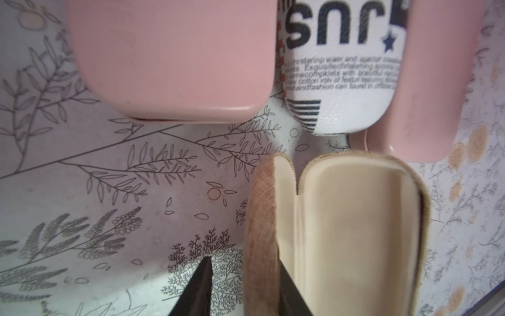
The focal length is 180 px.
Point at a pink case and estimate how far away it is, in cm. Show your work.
Pixel: (174, 60)
Edge pixels: (75, 61), (274, 61)
Size in pixels = 274 - 75 = 199 px
Actual size ≈ 6.5 cm
Distance from the camera = focal length * actual size / size in pixels = 180 * 6.5 / 199 = 5.9 cm
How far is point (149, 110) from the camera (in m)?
0.061
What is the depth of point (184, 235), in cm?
10.2
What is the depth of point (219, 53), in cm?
6.3
